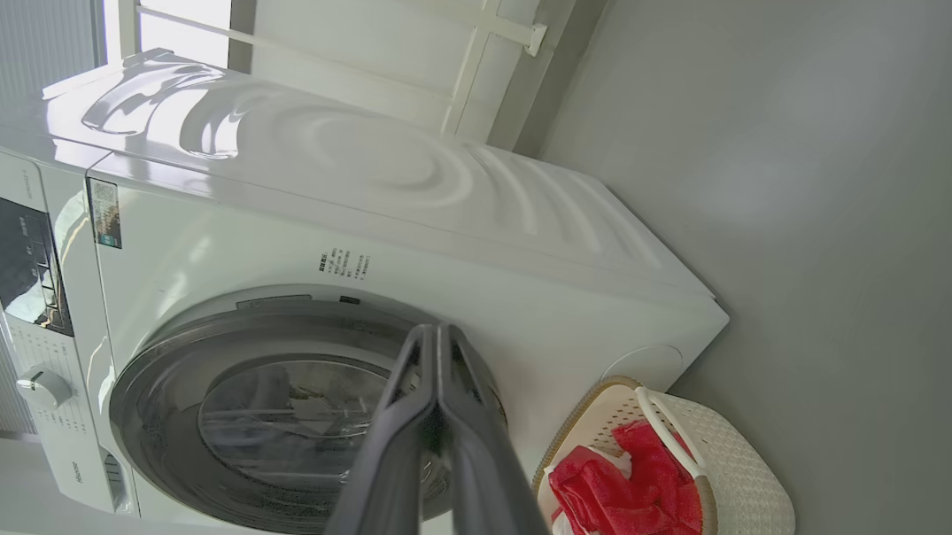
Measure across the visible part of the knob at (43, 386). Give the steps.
Actual size ~ 5.3 cm
Endpoints: (30, 369), (59, 406)
Size in pixels = sqrt((59 - 30)**2 + (406 - 369)**2) = 47 px
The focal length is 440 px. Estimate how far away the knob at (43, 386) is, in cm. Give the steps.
Depth = focal length * actual size / size in pixels = 440 * 5.3 / 47 = 49.6 cm
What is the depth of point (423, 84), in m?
1.19
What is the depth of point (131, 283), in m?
0.42
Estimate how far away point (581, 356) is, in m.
0.51
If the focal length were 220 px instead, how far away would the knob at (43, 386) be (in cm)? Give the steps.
Depth = focal length * actual size / size in pixels = 220 * 5.3 / 47 = 24.8 cm
